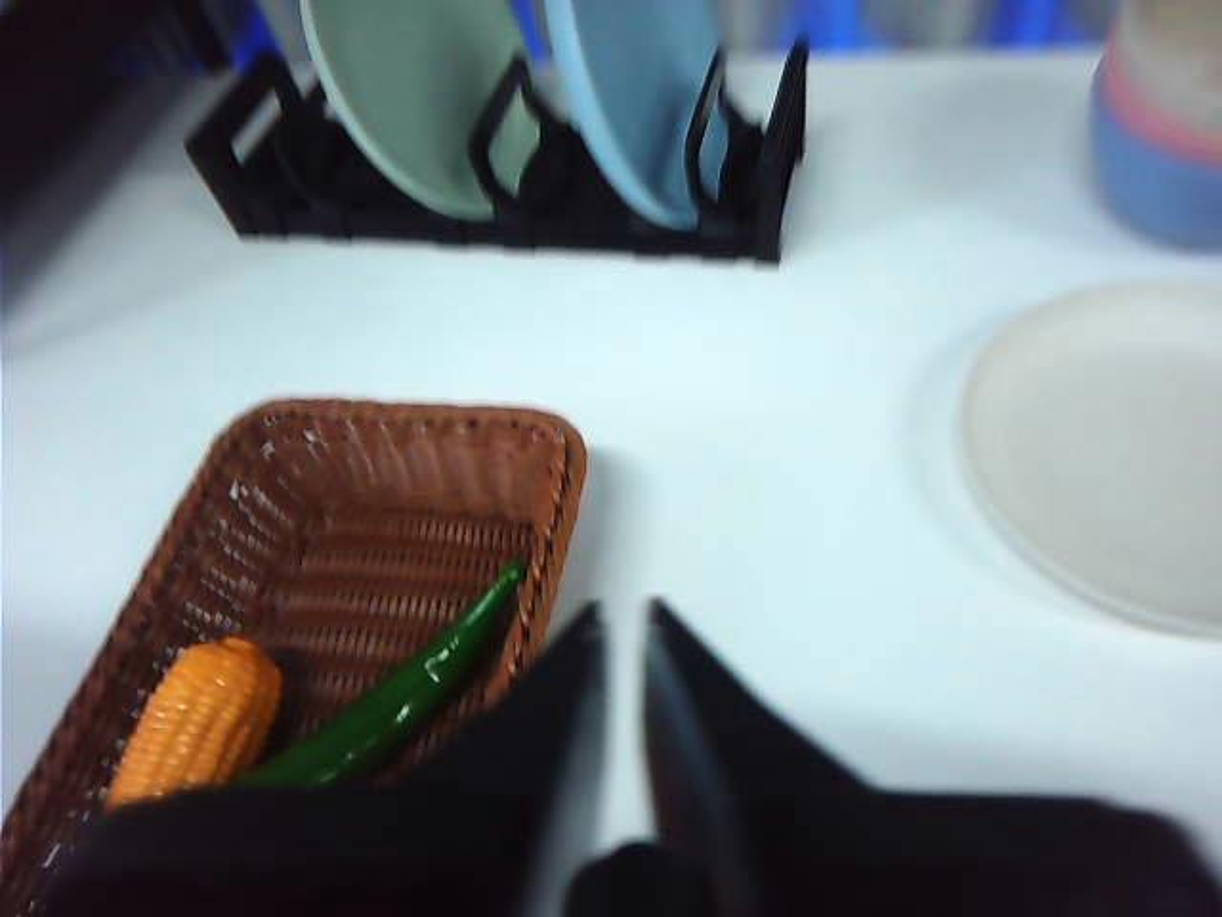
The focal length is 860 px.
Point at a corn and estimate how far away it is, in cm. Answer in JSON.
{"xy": [205, 721], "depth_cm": 35.2}
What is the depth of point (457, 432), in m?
0.42
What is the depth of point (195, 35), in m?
0.75
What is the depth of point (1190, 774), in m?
0.34
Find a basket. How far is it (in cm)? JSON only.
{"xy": [337, 526], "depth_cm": 46.2}
